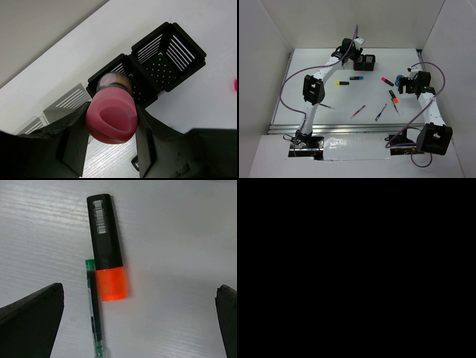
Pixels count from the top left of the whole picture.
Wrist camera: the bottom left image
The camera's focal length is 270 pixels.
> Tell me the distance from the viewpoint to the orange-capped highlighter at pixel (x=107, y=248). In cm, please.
approximately 26.1 cm
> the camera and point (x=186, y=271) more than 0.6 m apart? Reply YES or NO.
NO
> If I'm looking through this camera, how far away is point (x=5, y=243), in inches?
approximately 11.6 in
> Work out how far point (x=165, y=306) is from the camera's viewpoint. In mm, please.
approximately 273 mm
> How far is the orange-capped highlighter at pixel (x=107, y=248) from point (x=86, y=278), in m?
approximately 0.043 m
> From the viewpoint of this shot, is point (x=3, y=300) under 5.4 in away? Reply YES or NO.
NO
